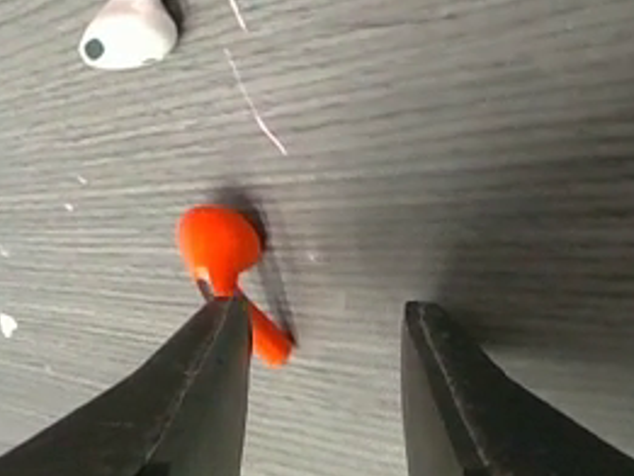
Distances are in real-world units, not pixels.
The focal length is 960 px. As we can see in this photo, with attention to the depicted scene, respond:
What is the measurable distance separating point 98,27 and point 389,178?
0.184 feet

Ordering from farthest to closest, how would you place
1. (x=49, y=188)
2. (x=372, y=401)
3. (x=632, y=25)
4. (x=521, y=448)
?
(x=49, y=188) → (x=372, y=401) → (x=632, y=25) → (x=521, y=448)

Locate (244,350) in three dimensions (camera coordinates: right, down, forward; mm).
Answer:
(-12, 18, 153)

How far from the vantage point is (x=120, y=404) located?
0.331ft

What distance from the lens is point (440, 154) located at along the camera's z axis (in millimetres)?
137

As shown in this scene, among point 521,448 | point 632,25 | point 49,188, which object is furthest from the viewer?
point 49,188

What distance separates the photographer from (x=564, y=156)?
12.3cm

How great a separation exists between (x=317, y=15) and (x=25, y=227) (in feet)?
0.413

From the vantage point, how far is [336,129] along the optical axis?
150mm

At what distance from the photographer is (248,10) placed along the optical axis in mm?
153

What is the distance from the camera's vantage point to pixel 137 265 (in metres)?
0.209

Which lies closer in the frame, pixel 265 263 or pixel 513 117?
pixel 513 117

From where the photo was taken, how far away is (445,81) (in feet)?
0.430

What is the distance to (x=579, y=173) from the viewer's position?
0.122 meters

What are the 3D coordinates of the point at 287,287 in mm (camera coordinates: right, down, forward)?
(-5, 9, 175)

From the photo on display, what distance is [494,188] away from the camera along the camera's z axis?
0.132 meters

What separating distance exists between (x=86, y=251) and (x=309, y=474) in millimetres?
75

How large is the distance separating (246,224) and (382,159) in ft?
0.118

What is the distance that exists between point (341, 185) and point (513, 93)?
3.9 centimetres

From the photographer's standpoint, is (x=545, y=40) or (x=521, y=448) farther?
(x=545, y=40)

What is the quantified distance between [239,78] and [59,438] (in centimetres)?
8.4

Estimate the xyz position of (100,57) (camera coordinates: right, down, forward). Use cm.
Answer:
(-3.7, -3.1, 16.2)

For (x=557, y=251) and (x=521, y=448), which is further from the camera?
(x=557, y=251)
